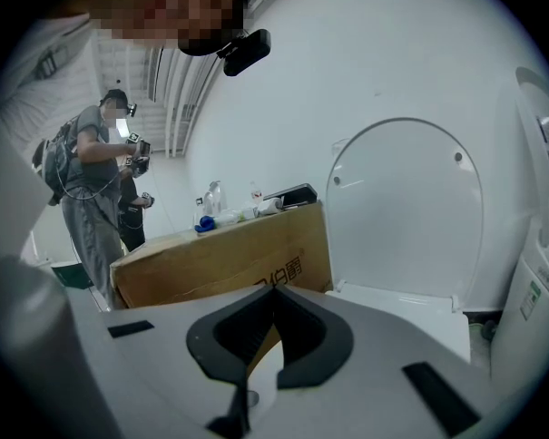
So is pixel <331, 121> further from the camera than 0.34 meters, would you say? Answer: Yes
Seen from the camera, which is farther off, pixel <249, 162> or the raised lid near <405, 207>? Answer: That would be pixel <249, 162>.
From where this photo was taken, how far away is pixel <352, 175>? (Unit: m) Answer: That's 0.294 meters.
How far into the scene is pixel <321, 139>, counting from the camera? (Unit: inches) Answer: 23.7 inches from the camera.
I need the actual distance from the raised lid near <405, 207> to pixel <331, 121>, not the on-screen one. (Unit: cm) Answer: Approximately 54.3 centimeters.
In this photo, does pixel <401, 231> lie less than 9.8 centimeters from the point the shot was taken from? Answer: No
